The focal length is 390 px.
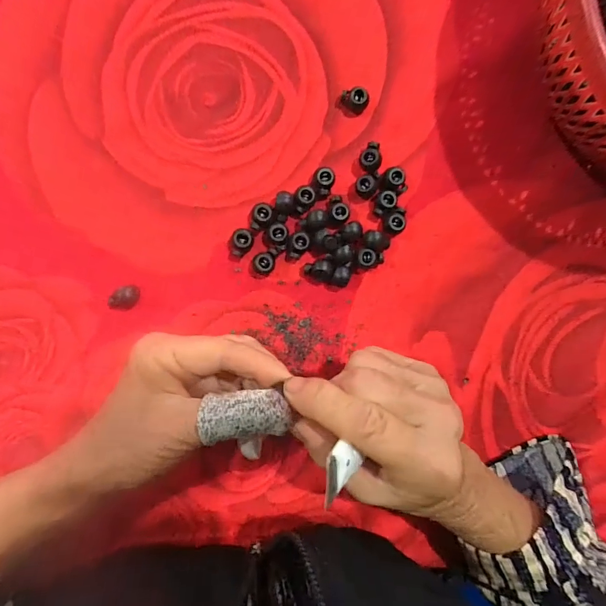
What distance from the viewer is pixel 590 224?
0.300 metres

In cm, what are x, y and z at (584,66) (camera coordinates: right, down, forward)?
(15.6, -13.1, 21.6)

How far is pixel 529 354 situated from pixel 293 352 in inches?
7.08

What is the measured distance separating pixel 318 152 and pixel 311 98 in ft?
0.120

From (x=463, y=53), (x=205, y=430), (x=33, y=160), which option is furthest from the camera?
(x=463, y=53)

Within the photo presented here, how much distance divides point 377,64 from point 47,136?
22.5cm

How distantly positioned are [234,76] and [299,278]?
0.143m

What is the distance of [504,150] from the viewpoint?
29.1 cm

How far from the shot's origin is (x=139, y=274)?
0.854 ft

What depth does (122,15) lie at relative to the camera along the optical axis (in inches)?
9.89

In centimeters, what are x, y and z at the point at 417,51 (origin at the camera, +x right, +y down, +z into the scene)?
(8.1, -17.8, 27.7)

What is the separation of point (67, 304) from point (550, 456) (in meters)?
0.359

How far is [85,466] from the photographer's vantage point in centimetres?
19.4

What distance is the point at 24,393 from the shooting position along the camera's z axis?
250 millimetres

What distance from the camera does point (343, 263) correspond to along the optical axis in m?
0.269

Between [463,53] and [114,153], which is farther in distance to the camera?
[463,53]

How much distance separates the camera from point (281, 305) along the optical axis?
0.911 feet

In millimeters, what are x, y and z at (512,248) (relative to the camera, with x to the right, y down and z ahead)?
(156, -40, 292)

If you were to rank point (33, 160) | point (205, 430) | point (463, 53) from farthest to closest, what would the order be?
1. point (463, 53)
2. point (33, 160)
3. point (205, 430)

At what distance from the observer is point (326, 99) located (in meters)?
0.274

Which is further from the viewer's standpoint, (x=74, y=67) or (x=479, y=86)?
(x=479, y=86)

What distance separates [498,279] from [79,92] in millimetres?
313
